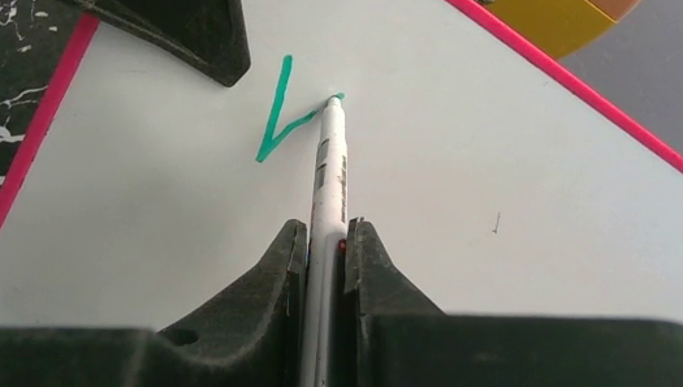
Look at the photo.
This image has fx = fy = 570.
**Question:** If I'm looking through this camera, how far away is the spot at pixel (174,203)? Answer in centimeters.
**Answer:** Close to 22 cm.

**Question:** If I'm looking through this camera, how far away is the spot at pixel (452,71)? Answer in centimeters.
**Answer:** Close to 21 cm.

**Question:** If I'm looking through this camera, how far away is the spot at pixel (285,50)? Answer in centimeters.
**Answer:** Close to 20 cm.

**Question:** If I'm looking through this camera, how far away is the spot at pixel (453,78)? Answer in centimeters.
**Answer:** Close to 21 cm.

**Question:** If I'm looking through this camera, how far away is the spot at pixel (312,269)? Answer in centimeters.
**Answer:** Close to 12 cm.

**Question:** If I'm looking through this camera, how far away is the spot at pixel (16,216)? Answer in centimeters.
**Answer:** Close to 21 cm.

**Question:** Give me the depth of the spot at pixel (325,327). Answer in centimeters.
**Answer:** It's roughly 10 cm from the lens.

**Question:** So how far is the spot at pixel (453,78) from the spot at pixel (325,327)? Answer in centimeters.
**Answer:** They're about 14 cm apart.

